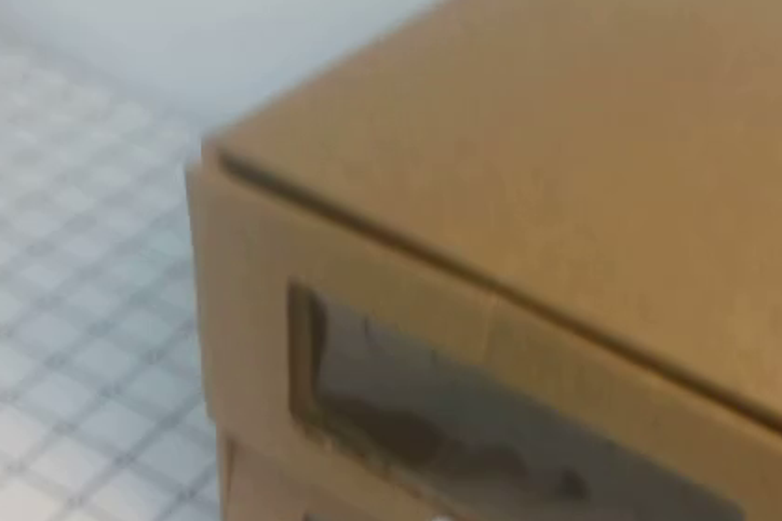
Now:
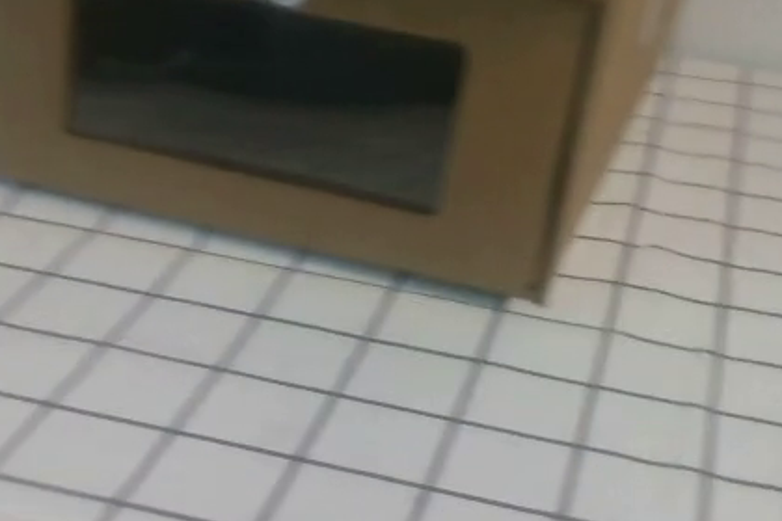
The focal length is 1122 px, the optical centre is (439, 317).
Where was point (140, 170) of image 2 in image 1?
out of view
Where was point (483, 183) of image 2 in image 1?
out of view
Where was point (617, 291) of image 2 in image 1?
out of view
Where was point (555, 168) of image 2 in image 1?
out of view
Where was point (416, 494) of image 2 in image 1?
out of view
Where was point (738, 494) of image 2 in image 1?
out of view
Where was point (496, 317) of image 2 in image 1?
out of view
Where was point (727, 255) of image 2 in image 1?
out of view
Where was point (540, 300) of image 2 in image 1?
out of view
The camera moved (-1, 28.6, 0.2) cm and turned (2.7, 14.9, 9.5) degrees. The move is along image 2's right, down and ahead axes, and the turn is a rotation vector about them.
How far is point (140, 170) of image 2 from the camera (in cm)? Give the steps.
Match in image 1: out of view, so can't triangulate
Depth ≈ 52.0 cm
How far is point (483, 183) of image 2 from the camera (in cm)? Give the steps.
Match in image 1: out of view, so can't triangulate
Depth ≈ 47.4 cm
